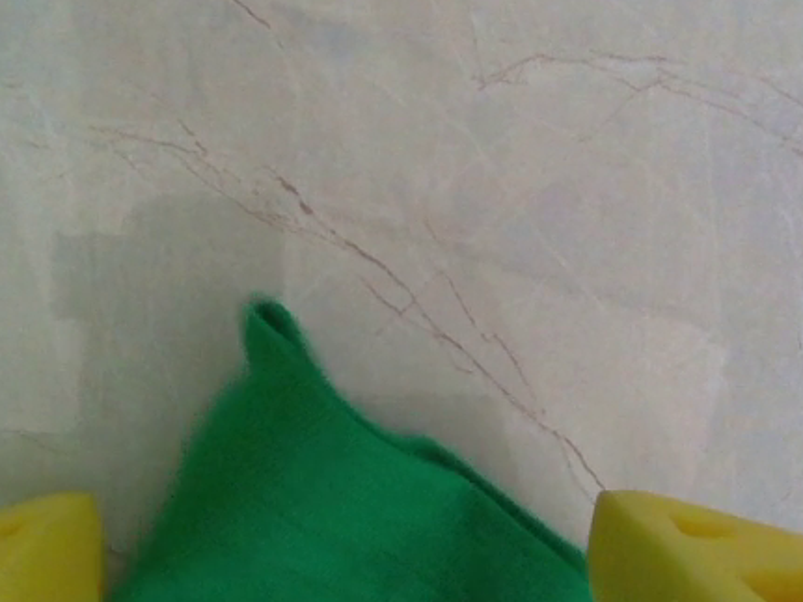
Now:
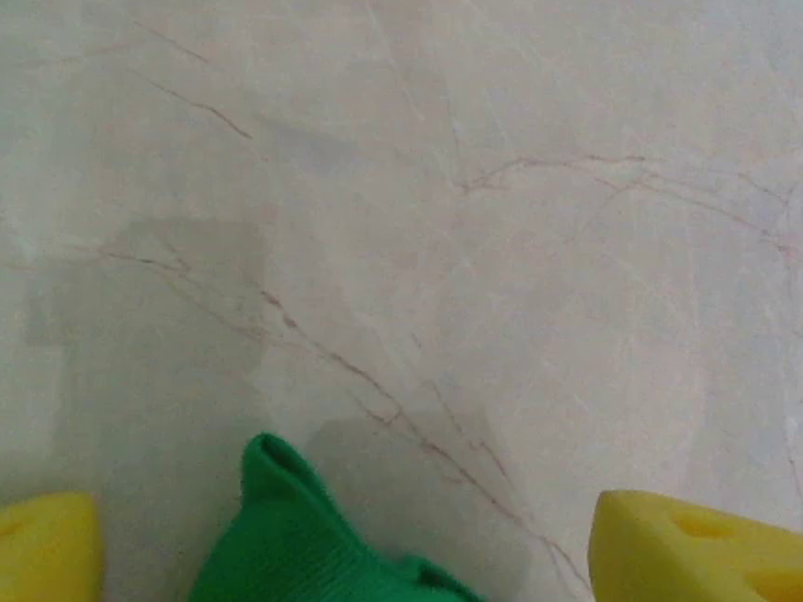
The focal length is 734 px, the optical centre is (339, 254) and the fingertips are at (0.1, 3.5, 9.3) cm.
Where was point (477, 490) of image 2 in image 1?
[489, 382]
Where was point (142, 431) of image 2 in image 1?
[160, 311]
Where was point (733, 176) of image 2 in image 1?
[754, 80]
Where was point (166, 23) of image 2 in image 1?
out of view
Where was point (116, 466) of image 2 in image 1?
[135, 346]
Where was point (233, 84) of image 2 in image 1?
out of view
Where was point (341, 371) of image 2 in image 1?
[356, 259]
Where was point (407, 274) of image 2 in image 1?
[422, 166]
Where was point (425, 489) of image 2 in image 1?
[438, 378]
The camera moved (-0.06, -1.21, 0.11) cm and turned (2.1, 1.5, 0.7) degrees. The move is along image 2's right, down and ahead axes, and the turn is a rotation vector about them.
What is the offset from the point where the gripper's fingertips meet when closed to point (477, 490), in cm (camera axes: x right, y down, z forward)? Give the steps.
Same point in image 1: (489, 382)
Lens distortion: small
Corrected for the turn = (489, 382) rotated by (-2.1, -1.5, -0.7) degrees = (472, 407)
Disparity in y = 407 - 490 = -83 px
Pixels from centre = 407 - 254 = 153 px
Depth = (focal length · move down - pixels from centre · move ahead) / disparity = (734 · (-1.21) - 153 · 0.11) / (-83) = (-888.14 - 16.83) / (-83) = -904.97 / (-83) = 10.9 cm
Right of the camera = (x - centre x) · depth / focal length = (477 - 339) · 10.9 / 734 = 2.0 cm
Down from the camera = (y - centre y) · depth / focal length = (490 - 254) · 10.9 / 734 = 3.5 cm
Offset = (right, down, depth) - fingertips = (2.0, 3.5, 10.9) - (0.1, 3.5, 9.3) = (1.9, 0.0, 1.6) cm
Would closing now pinch that exact spot? maybe
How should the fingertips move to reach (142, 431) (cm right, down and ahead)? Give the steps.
Same point in image 1: (160, 311)
Lens distortion: small
Corrected for the turn = (160, 311) rotated by (-2.1, -1.5, -0.7) degrees = (140, 341)
Disparity in y = 341 - 431 = -90 px
Pixels from centre = 341 - 254 = 87 px
Depth = (focal length · move down - pixels from centre · move ahead) / disparity = (734 · (-1.21) - 87 · 0.11) / (-90) = (-888.14 - 9.57) / (-90) = -897.71 / (-90) = 10.0 cm
Right of the camera = (x - centre x) · depth / focal length = (142 - 339) · 10.0 / 734 = -2.7 cm
Down from the camera = (y - centre y) · depth / focal length = (431 - 254) · 10.0 / 734 = 2.4 cm
Offset = (right, down, depth) - fingertips = (-2.7, 2.4, 10.0) - (0.1, 3.5, 9.3) = (-2.8, -1.1, 0.7) cm
Would closing now pinch that exact spot? maybe
